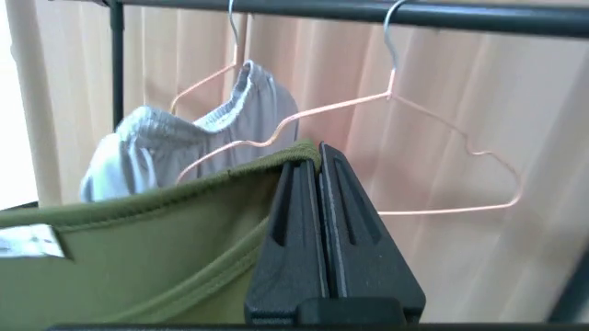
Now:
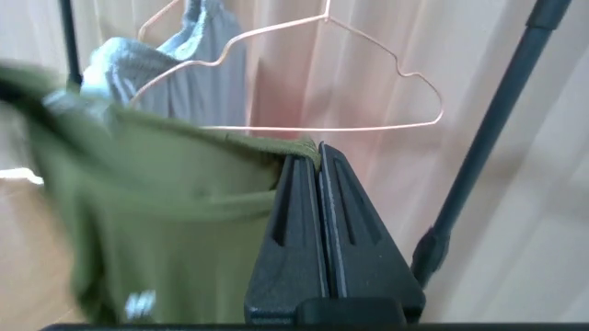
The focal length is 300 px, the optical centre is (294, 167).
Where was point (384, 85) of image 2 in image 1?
[435, 155]
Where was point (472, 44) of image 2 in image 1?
[541, 117]
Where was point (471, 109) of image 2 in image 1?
[541, 186]
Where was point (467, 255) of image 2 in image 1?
out of view
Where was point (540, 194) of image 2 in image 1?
out of view
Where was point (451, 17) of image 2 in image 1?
[514, 88]
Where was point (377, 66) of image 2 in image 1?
[428, 135]
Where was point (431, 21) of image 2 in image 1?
[490, 91]
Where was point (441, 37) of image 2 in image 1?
[502, 108]
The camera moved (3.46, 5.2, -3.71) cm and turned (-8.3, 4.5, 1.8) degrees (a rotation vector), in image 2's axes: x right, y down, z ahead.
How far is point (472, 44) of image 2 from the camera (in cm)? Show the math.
Same point in image 1: (541, 117)
Lens distortion: small
With the camera's turn undone = (541, 117) rotated by (8.3, -4.5, -1.8) degrees = (509, 68)
Disparity in x = 509 - 472 = 37 px
Pixels from centre = 509 - 294 = 215 px
Depth = (focal length * move right - pixels from centre * move ahead) / disparity = (300 * 3.46 - 215 * (-3.71)) / 37 = (1038 - (-797.65)) / 37 = 1835.65 / 37 = 49.6 cm
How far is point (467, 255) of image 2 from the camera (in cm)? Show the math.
Same point in image 1: out of view, so can't triangulate
Depth by eye ≈ 65.3 cm
